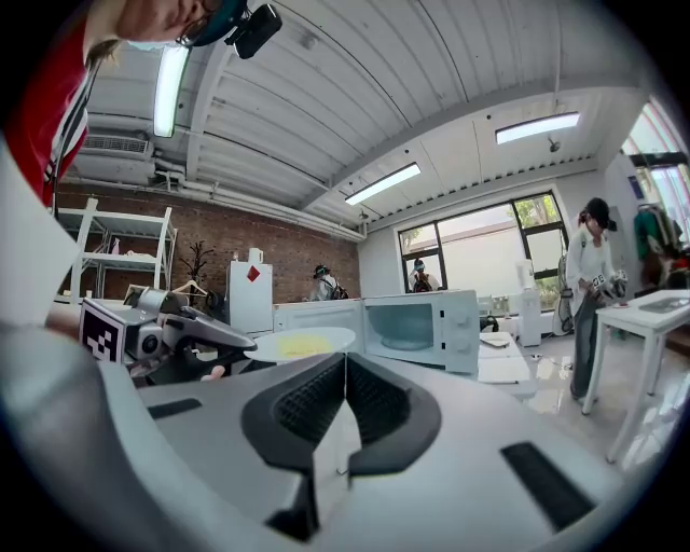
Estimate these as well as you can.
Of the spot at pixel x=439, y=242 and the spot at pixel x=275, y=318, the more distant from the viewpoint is the spot at pixel x=439, y=242.
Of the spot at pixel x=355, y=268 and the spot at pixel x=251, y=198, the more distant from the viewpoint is the spot at pixel x=355, y=268.
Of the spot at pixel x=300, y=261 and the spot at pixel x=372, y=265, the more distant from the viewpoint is the spot at pixel x=372, y=265.
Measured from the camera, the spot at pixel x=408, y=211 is 3.09 metres away.
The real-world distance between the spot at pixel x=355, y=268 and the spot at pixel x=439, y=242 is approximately 1.96 metres.
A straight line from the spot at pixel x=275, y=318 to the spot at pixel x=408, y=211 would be 3.35 metres long.
